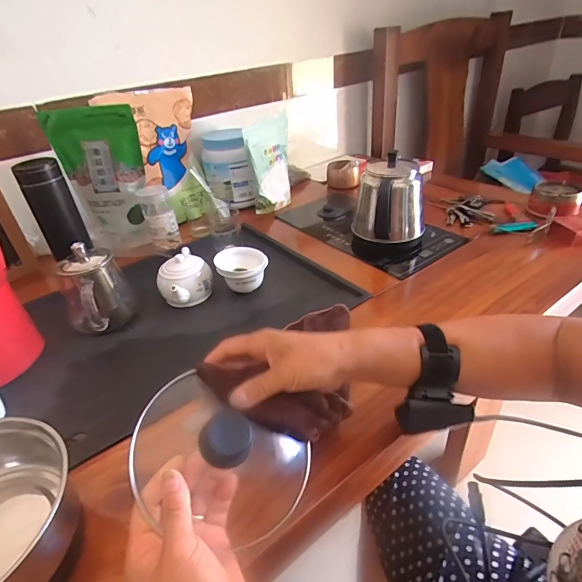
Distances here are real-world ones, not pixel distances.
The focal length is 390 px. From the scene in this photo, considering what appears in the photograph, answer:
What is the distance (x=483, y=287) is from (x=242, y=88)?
557 millimetres

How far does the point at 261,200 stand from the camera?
76.7cm

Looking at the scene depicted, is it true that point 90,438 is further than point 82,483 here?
Yes

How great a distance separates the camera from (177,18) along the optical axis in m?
1.004

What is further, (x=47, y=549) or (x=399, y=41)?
(x=399, y=41)

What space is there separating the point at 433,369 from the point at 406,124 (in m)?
0.684

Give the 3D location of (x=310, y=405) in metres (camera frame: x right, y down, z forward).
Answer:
(0.019, 0.107, 0.361)

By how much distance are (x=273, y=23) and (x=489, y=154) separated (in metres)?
0.575

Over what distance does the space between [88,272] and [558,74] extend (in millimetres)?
958

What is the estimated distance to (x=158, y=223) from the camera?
68.7 centimetres

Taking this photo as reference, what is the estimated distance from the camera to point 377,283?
1.898 ft

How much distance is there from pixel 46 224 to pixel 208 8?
69.8cm

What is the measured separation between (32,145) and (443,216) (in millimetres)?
736

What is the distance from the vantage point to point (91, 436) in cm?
43.0

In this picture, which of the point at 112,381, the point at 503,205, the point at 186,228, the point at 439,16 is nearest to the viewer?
the point at 112,381

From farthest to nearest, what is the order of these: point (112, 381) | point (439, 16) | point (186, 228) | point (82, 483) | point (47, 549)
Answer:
point (186, 228) → point (439, 16) → point (112, 381) → point (82, 483) → point (47, 549)

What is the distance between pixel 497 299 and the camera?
56.5cm

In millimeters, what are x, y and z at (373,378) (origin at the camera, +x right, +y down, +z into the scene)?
(77, 81, 360)

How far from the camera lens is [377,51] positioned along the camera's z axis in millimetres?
691

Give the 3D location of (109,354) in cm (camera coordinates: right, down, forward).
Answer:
(-24.7, 8.6, 52.7)

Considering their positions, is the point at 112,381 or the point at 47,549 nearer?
the point at 47,549

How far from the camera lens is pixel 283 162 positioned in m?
0.749

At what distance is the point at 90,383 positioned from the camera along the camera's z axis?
49.2 centimetres
